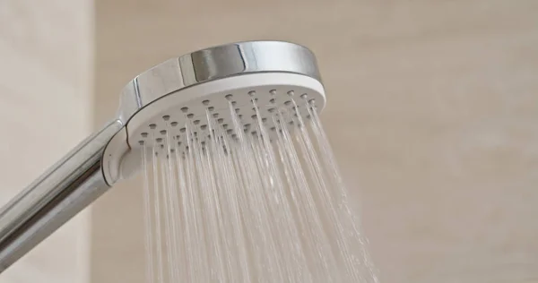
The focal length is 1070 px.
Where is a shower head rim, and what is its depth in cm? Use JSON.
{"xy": [203, 75], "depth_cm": 53.8}
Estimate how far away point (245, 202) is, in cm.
61.1
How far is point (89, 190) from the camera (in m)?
0.58
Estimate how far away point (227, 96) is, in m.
0.54
